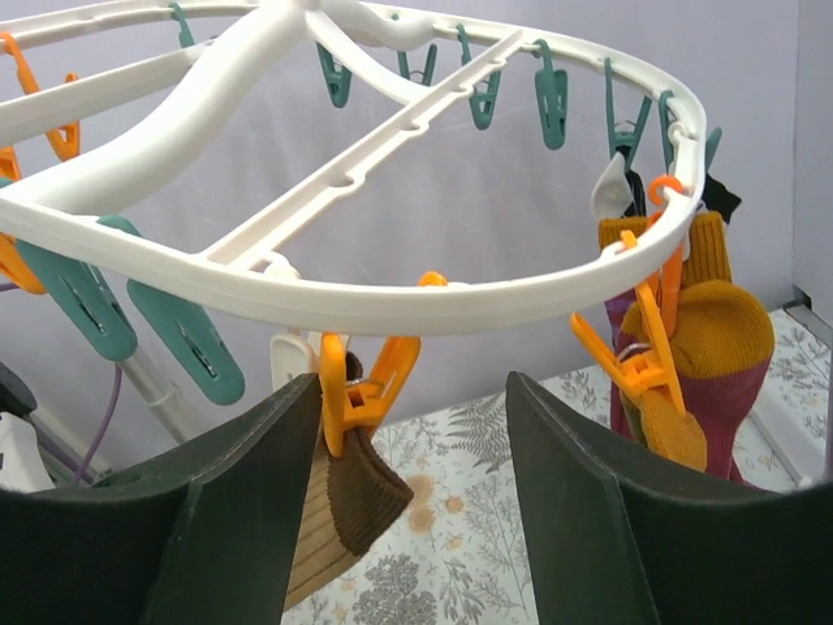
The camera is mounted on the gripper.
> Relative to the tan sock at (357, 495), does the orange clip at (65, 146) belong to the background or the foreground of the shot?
The background.
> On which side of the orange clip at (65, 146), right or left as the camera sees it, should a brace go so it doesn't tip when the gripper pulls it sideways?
Right.
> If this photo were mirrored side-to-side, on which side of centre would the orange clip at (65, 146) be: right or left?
Right.
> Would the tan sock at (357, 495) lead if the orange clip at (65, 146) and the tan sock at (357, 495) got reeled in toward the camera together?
Yes.
